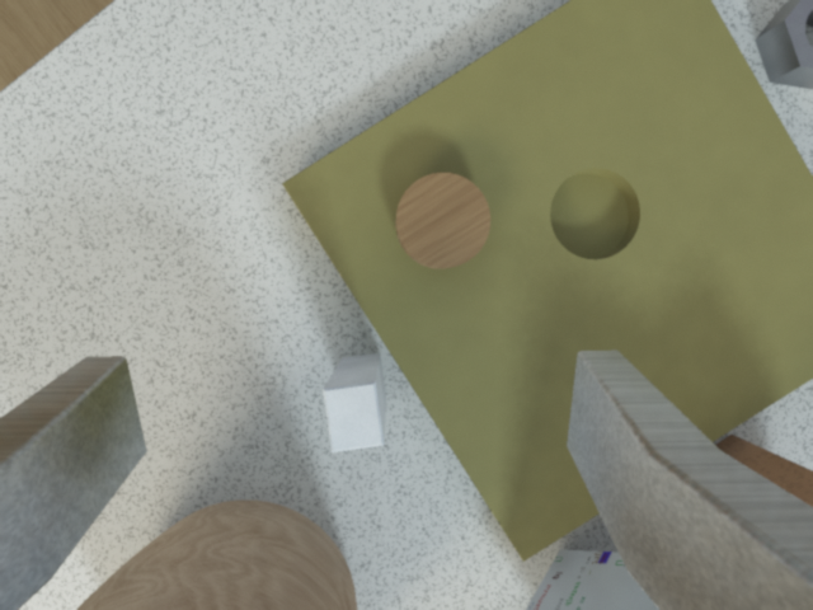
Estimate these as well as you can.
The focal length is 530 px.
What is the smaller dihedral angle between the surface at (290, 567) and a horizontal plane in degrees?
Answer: 88 degrees
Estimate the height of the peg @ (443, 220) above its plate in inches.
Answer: 0.6 in
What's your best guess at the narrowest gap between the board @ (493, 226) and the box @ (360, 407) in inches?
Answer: 0.2 in
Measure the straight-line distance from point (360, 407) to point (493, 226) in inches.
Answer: 4.4 in
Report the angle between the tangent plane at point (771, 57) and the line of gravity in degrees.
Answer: 0 degrees
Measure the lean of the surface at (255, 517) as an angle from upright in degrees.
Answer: 6 degrees
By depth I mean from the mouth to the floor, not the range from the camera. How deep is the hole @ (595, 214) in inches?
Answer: 0.5 in
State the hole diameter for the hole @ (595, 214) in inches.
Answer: 1.7 in
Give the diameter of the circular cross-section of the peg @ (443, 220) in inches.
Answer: 1.7 in
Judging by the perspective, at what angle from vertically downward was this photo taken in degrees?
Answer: 3 degrees
